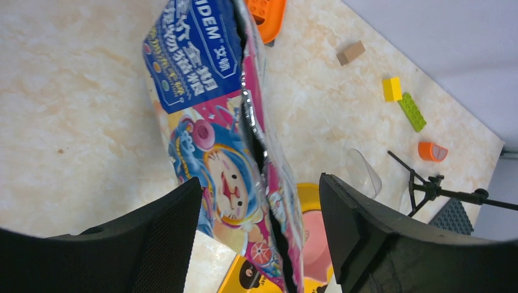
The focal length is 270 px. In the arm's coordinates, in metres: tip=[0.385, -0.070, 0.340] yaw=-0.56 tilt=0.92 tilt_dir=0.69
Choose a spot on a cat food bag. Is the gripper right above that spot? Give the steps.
Cat food bag: at (202, 46)
Where the gripper would land: (215, 164)
Offset right in the image ~ -0.023 m
Offset up in the image ~ 0.097 m
Image right, in the arm's axes = (cos(yaw), sin(yaw)) = (cos(-0.56), sin(-0.56)) = (0.847, -0.531)
Image up, in the arm's axes = (-sin(yaw), cos(yaw)) = (0.531, 0.847)
Move = offset right * image right + offset up * image up = -0.023 * (0.847, -0.531) + 0.097 * (0.531, 0.847) = (0.032, 0.094) m
Target = tip + move = (0.385, -0.070) + (0.032, 0.094) = (0.417, 0.024) m
Length of the move = sqrt(0.032**2 + 0.094**2) = 0.099 m
Lined up (within 0.02 m)? 0.099 >= 0.02, so no
